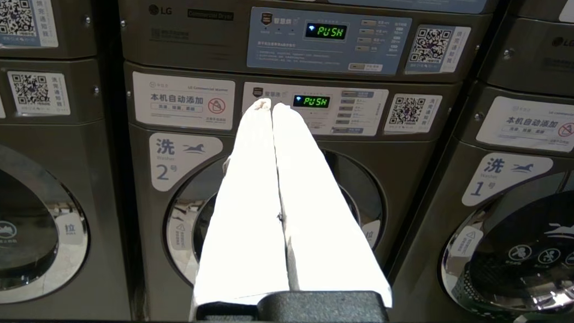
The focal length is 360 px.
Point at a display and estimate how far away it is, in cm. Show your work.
Location: (319, 30)
Opposite edges: (306, 30), (346, 32)
Size in the image = √((346 − 306)² + (32 − 30)²) = 40 px
Actual size ≈ 6.8 cm
Depth = focal length × actual size ÷ size in the image = 360 × 6.8 ÷ 40 = 61.2 cm
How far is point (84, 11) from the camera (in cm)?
60.0
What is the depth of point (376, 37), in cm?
60.7
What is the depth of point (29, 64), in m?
0.62
